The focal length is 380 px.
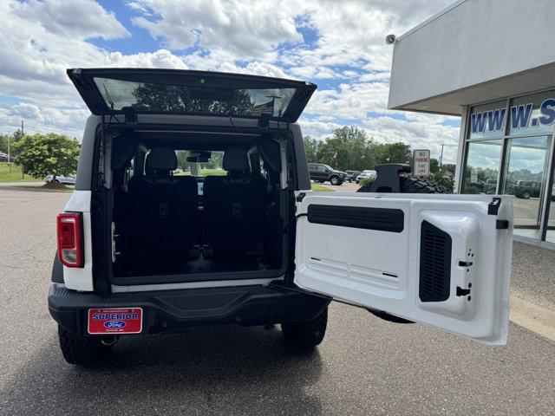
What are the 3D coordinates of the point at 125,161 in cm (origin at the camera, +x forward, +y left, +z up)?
(282, 113, 35)

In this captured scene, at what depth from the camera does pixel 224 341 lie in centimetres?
339

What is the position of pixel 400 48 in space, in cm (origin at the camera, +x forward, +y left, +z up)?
(1134, -367, 479)

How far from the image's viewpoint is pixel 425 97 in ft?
33.1

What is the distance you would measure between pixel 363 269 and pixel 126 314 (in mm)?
1492

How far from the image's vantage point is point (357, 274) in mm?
2234

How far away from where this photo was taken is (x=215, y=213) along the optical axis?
356cm

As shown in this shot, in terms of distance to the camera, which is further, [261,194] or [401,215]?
[261,194]

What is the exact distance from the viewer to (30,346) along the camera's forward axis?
322 cm

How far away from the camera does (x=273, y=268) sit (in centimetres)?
293

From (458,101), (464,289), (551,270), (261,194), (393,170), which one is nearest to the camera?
(464,289)

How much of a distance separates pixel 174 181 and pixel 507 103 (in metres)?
8.82

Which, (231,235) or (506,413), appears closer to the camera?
(506,413)

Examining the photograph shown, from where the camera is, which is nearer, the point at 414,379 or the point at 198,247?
the point at 414,379

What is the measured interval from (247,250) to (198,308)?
1.24 metres

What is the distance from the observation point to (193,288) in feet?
8.73

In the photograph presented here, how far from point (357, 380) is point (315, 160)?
76.8 m

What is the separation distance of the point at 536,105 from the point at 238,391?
29.2ft

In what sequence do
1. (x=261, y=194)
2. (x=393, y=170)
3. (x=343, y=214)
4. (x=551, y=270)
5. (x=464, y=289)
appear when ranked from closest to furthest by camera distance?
(x=464, y=289)
(x=343, y=214)
(x=393, y=170)
(x=261, y=194)
(x=551, y=270)

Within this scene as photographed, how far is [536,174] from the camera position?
329 inches

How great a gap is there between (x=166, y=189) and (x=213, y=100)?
43.2 inches

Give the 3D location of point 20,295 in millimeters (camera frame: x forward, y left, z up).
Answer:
(4531, 3077, -1043)

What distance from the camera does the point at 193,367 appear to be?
2.92m
